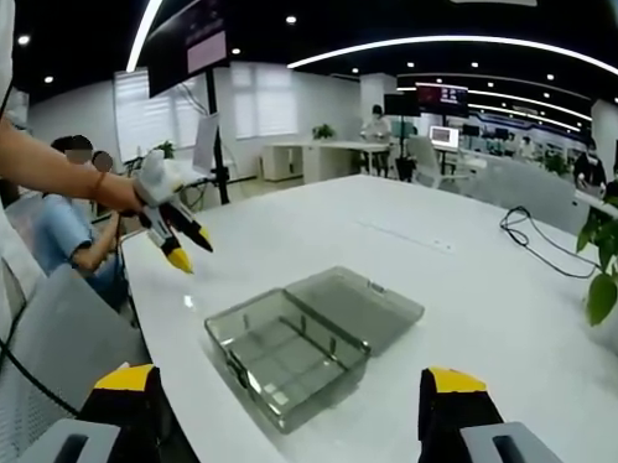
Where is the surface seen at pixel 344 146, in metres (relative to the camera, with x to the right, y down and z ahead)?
(0.531, -1.242, 3.673)

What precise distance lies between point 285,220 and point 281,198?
254 millimetres

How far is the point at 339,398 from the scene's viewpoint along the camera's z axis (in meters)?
0.226

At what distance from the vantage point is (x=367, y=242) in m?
0.580

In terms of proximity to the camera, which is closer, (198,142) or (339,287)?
(339,287)

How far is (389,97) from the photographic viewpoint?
133.85 inches

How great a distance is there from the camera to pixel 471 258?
49.4cm

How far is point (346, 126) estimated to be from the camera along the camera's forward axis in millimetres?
6481

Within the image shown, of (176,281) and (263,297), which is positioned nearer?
(263,297)

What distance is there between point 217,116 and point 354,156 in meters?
3.844

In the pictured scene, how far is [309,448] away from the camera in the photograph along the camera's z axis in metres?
0.174

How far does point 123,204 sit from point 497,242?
837 millimetres

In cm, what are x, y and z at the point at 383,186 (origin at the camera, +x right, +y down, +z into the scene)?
(33.5, -20.7, 114.0)

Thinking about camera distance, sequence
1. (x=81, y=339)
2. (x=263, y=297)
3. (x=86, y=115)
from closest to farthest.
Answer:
(x=81, y=339)
(x=263, y=297)
(x=86, y=115)

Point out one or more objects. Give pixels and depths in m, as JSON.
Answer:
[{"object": "box", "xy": [287, 358], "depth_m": 0.281}]

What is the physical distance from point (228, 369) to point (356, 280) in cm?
22.4

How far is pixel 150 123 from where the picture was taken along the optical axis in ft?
12.900

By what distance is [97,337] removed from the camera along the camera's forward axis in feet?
0.676
